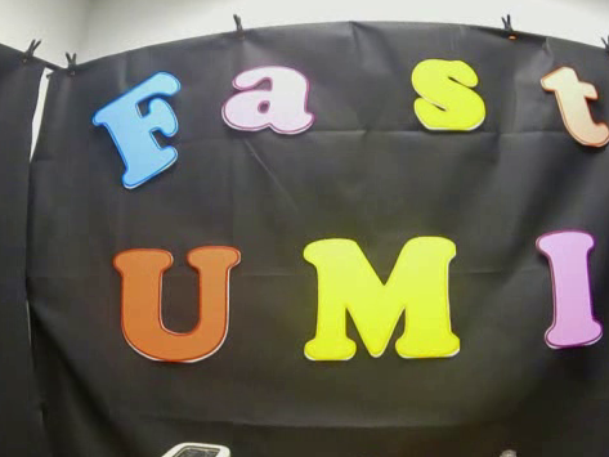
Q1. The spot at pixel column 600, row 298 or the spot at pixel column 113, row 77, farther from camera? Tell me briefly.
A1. It would be the spot at pixel column 113, row 77.

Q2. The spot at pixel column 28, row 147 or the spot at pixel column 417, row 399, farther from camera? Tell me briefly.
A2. It would be the spot at pixel column 28, row 147.

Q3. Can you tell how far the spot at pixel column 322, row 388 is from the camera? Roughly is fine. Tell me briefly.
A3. It's about 31 inches away.

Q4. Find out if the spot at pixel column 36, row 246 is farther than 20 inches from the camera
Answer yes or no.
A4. yes

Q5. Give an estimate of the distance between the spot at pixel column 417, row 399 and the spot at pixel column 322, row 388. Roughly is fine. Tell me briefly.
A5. Approximately 8 inches.

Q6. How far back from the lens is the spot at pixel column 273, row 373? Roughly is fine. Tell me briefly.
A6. It's about 32 inches away.

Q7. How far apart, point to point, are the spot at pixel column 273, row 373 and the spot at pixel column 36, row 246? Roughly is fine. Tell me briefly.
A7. Roughly 28 inches.

